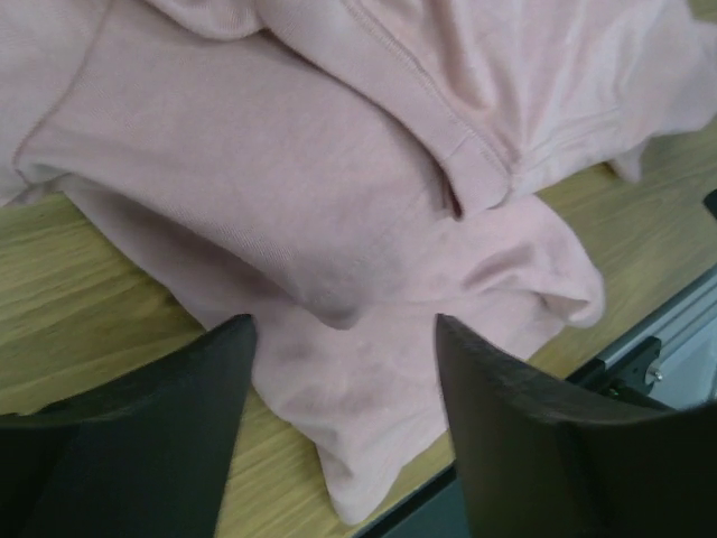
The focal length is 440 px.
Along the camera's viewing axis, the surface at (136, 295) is 15.1 centimeters out.
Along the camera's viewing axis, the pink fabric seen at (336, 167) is 15.0 centimeters out.
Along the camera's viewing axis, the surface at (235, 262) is 16.0 centimeters out.
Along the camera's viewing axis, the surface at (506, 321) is 24.9 centimeters out.
